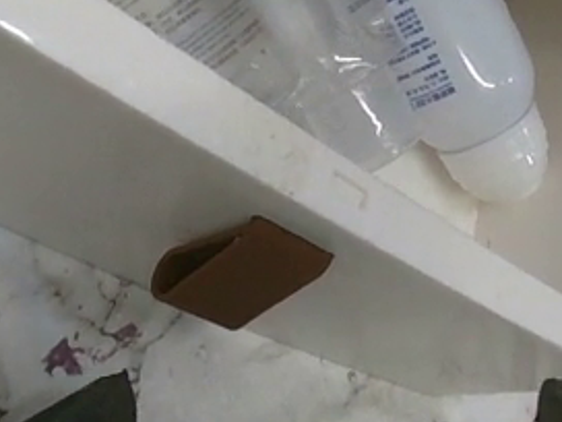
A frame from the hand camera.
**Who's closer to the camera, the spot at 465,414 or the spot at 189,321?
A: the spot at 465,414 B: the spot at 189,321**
B: the spot at 189,321

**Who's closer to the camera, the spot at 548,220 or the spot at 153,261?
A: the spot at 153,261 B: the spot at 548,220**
A: the spot at 153,261

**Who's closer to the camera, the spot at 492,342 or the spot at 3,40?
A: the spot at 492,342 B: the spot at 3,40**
B: the spot at 3,40

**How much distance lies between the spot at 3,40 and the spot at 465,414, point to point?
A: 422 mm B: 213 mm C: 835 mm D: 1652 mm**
B: 213 mm

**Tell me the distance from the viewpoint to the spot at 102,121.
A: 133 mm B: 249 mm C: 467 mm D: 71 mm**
A: 133 mm

